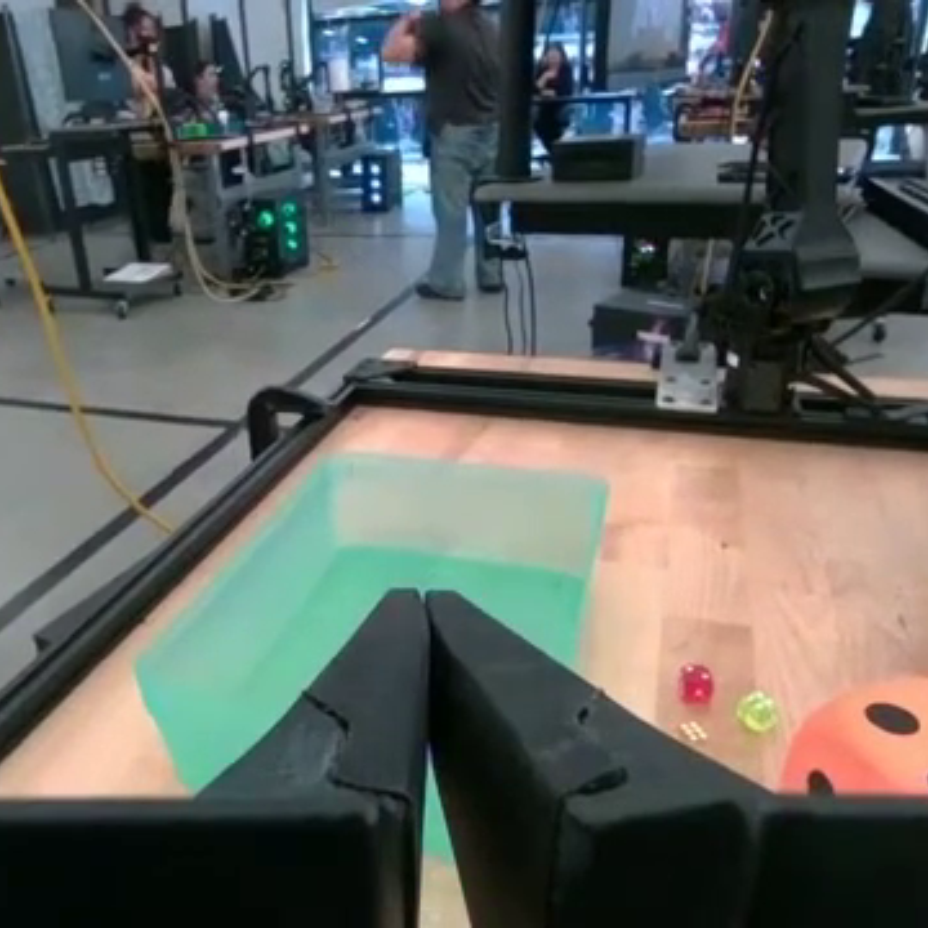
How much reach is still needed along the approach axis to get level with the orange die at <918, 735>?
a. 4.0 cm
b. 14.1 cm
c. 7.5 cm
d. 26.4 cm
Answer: b.
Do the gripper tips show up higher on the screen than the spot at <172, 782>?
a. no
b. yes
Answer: b.
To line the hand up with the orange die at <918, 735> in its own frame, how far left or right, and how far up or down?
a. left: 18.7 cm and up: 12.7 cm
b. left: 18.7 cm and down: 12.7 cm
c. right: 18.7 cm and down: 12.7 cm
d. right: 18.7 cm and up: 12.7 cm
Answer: c.
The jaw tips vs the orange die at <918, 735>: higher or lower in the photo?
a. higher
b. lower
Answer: a.
